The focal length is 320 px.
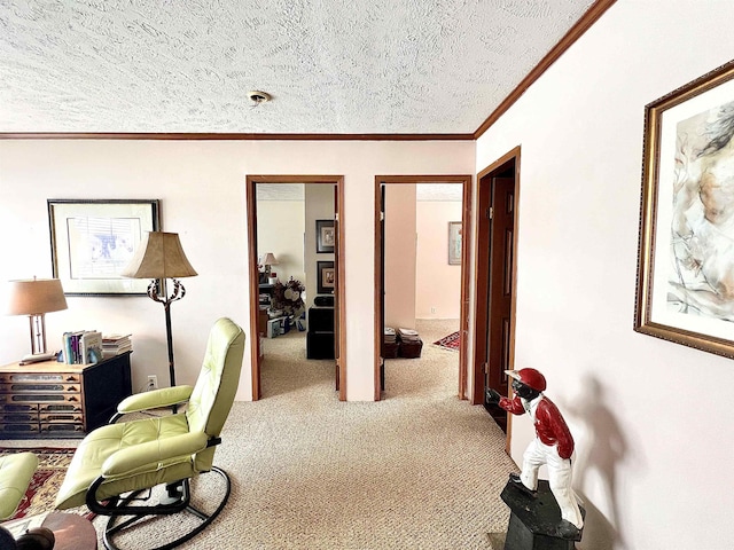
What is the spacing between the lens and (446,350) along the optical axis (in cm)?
467

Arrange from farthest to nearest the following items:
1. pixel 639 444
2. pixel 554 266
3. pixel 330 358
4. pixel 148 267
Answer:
pixel 330 358 > pixel 148 267 > pixel 554 266 > pixel 639 444

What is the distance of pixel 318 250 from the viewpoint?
4.66m

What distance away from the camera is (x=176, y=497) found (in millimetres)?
1817

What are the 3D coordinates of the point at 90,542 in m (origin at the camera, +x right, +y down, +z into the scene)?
(-0.99, 0.95, 1.15)

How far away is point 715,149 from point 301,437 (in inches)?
105

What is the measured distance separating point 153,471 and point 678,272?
223 cm

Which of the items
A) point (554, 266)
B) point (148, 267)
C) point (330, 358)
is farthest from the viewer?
point (330, 358)

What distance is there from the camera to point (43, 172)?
111 inches

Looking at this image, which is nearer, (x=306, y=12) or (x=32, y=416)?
(x=306, y=12)

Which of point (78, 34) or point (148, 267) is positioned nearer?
point (78, 34)

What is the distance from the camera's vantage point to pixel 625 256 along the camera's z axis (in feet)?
4.04

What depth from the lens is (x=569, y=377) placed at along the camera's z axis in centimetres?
155

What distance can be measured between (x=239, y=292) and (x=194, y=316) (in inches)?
18.1

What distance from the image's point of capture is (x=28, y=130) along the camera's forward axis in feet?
8.86

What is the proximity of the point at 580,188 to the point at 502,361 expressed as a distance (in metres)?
1.88

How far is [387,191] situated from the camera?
5035 millimetres

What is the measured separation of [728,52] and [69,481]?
2.81 metres

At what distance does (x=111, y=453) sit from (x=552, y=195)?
8.48 ft

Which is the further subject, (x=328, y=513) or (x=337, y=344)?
(x=337, y=344)

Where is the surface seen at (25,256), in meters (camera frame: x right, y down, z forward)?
(-3.01, -0.17, 2.86)

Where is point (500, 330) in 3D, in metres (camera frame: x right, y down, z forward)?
(1.20, 0.50, 2.92)

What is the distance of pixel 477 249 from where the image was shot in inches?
113
